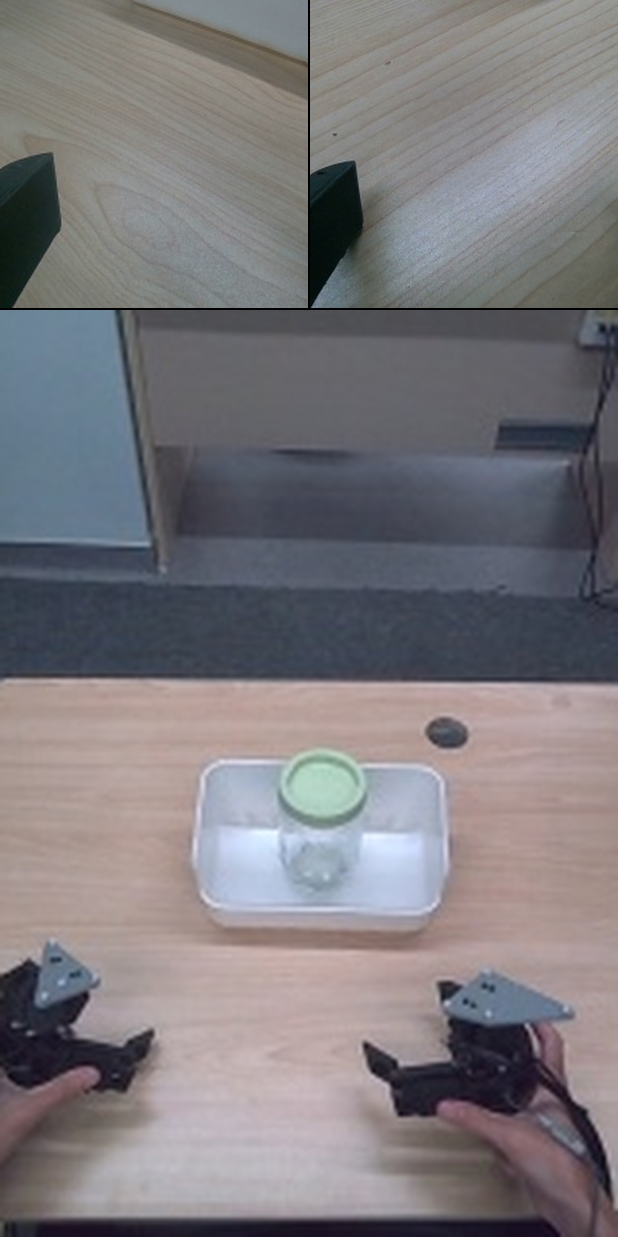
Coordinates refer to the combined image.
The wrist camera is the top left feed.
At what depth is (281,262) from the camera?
11.6cm

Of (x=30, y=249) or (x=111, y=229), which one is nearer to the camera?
(x=30, y=249)

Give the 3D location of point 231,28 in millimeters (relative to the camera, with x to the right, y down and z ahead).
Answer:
(46, -74, 190)

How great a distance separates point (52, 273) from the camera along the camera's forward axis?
13.1 centimetres

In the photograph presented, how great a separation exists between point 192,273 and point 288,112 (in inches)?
3.54

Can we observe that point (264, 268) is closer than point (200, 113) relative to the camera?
Yes

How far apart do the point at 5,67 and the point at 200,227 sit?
176mm

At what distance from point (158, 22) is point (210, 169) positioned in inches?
5.21

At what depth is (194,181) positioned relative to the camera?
5.68 inches

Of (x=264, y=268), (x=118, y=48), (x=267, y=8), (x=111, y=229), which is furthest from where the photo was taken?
(x=118, y=48)

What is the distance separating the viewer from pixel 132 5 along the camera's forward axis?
0.831ft

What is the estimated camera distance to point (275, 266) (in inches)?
4.55

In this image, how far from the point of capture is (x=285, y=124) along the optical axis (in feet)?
0.502

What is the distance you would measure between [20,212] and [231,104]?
121 millimetres

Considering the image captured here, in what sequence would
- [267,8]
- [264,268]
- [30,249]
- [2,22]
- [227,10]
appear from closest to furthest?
[30,249], [264,268], [267,8], [227,10], [2,22]

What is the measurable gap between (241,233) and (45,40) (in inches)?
7.75

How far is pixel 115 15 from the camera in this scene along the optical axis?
0.248m

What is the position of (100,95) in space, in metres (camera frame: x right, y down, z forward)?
(-0.030, -0.033, 0.192)

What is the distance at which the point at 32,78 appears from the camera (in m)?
0.216

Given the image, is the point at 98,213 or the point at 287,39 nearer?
the point at 98,213

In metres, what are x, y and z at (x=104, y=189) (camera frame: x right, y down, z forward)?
(-0.021, 0.016, 0.151)

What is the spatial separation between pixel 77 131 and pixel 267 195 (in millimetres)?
101

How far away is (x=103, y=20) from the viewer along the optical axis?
247mm
